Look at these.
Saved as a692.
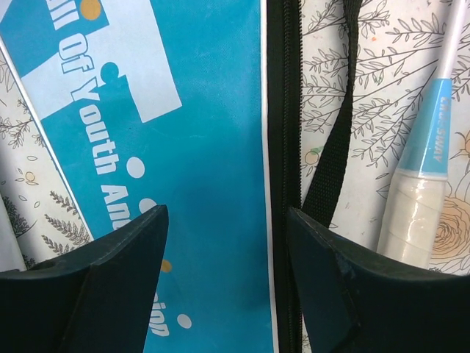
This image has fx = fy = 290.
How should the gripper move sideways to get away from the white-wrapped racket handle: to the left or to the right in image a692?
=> left
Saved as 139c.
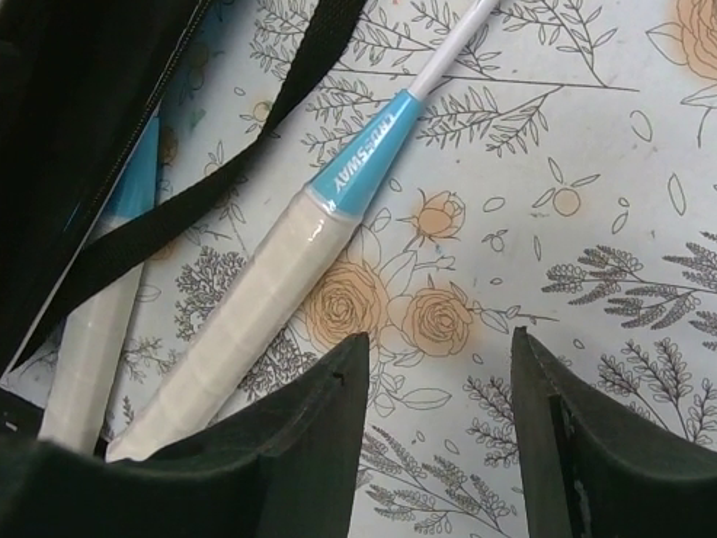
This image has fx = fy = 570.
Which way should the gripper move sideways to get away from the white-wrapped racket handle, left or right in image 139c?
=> right
